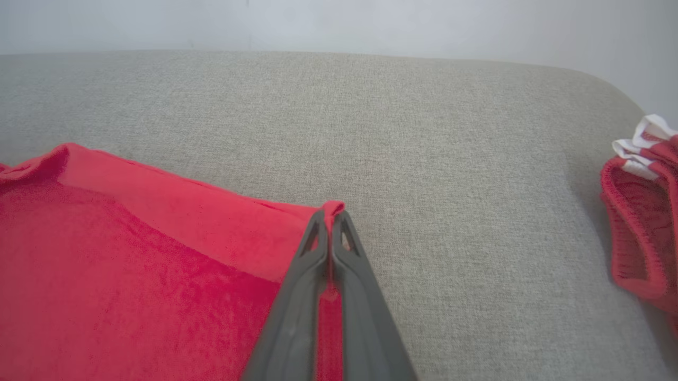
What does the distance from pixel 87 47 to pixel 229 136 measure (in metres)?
0.479

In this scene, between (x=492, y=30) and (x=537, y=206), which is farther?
(x=492, y=30)

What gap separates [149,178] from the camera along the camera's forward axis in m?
0.168

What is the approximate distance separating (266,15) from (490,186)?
402mm

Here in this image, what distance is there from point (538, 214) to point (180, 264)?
0.233 meters

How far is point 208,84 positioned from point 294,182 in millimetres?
148

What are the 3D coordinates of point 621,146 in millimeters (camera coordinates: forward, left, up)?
(157, -179, 41)

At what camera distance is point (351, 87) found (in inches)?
9.62

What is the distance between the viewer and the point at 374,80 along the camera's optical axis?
25.3 centimetres

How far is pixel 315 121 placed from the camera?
0.215 meters

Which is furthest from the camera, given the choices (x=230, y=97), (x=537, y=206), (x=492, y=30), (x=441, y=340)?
(x=492, y=30)

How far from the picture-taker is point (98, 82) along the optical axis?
24.5 centimetres

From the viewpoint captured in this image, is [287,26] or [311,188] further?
[287,26]

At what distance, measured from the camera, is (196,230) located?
0.156 meters

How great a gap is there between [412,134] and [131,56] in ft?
1.048

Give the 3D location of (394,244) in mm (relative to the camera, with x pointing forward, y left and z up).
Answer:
(161, -34, -21)

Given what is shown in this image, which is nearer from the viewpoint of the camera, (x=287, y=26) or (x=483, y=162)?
(x=483, y=162)

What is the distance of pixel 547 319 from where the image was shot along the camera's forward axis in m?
0.143

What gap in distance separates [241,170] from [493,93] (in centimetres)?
24.5

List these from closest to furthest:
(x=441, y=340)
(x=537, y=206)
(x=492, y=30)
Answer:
(x=441, y=340), (x=537, y=206), (x=492, y=30)

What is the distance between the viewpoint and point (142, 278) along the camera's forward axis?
145 mm

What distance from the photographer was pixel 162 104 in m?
0.224

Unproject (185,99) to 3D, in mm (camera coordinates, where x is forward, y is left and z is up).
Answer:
(228, 137, 99)
